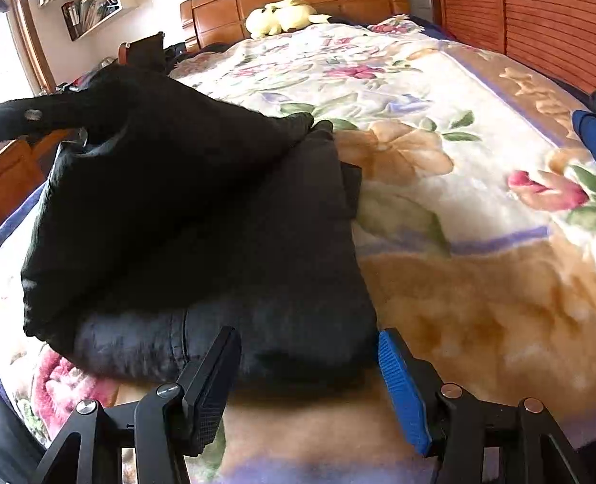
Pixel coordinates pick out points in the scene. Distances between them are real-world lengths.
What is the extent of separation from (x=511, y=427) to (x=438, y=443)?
22mm

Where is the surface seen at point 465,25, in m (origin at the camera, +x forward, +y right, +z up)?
(0.869, 0.719, 0.966)

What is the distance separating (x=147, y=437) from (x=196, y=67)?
1.745 metres

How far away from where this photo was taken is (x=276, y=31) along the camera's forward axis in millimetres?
1299

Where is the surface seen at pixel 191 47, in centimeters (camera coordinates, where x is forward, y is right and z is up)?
(157.1, -72.4, 131.6)

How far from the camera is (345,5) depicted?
1.331 m

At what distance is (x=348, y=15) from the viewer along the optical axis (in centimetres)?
136.1

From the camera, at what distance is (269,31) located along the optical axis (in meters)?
1.300

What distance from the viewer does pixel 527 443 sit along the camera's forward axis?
0.136ft

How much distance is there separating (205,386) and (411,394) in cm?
5.9

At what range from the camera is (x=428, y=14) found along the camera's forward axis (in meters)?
1.313

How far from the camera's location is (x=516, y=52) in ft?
1.923

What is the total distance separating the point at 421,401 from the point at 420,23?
1.766 metres

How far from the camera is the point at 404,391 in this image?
0.077 m

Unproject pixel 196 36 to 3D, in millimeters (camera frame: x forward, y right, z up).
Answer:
(1529, -680, 1369)

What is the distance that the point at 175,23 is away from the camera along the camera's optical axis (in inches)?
60.64
